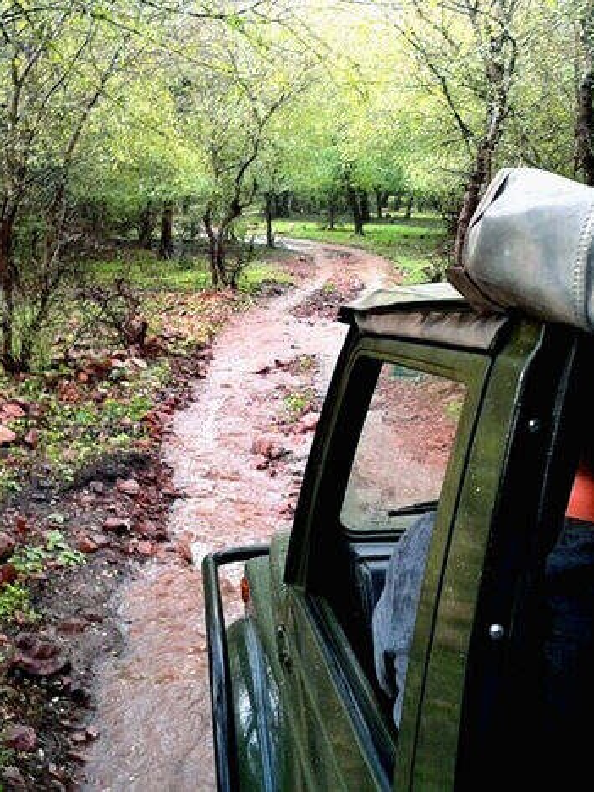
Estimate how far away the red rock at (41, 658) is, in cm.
439.1
